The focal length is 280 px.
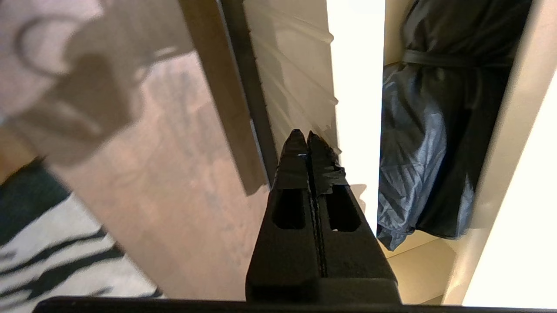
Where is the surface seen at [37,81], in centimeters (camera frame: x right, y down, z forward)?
(-36.2, -11.4, 41.6)

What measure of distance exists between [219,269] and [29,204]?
1.467ft

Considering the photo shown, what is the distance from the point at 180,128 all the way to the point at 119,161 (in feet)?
0.423

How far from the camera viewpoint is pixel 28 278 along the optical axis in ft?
1.914

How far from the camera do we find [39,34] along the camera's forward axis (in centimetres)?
38.9

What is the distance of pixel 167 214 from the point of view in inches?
24.21

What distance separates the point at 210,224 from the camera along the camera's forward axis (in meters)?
0.671

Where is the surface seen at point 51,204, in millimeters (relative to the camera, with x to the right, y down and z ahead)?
(-425, 88, 518)

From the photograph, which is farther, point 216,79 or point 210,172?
point 210,172

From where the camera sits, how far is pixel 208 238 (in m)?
0.691

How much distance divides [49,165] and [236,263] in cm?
48.9

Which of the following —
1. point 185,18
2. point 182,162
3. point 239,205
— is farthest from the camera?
point 239,205

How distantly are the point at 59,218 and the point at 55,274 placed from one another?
0.533ft

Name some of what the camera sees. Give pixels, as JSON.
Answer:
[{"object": "umbrella", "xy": [428, 131]}, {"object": "bar handle", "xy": [246, 95]}]

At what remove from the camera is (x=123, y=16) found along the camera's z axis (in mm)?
407

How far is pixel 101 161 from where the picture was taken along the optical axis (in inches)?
20.00

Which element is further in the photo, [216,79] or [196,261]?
[196,261]

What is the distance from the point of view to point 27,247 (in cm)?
54.7
